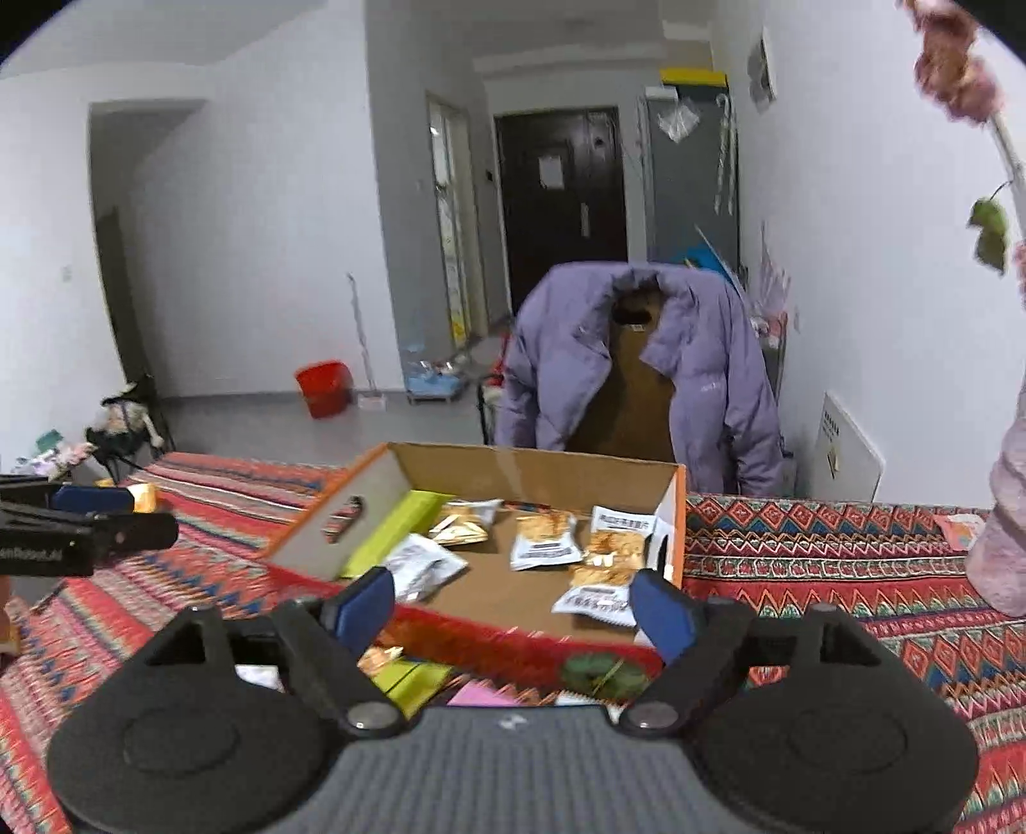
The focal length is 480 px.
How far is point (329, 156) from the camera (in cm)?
219.9
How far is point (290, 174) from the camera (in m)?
2.298
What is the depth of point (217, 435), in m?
2.801
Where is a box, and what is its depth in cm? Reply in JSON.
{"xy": [493, 595], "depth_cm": 40.7}
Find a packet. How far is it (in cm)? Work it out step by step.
Pixel: (543, 543)
Edge pixels: (514, 542), (573, 535)
Apparent span = √((573 − 514)² + (542 − 535)²) = 59 px
True span ≈ 5.6 cm
Depth = focal length × true span ÷ apparent span = 480 × 5.6 ÷ 59 = 45.6 cm
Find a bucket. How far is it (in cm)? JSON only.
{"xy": [326, 383], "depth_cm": 277.6}
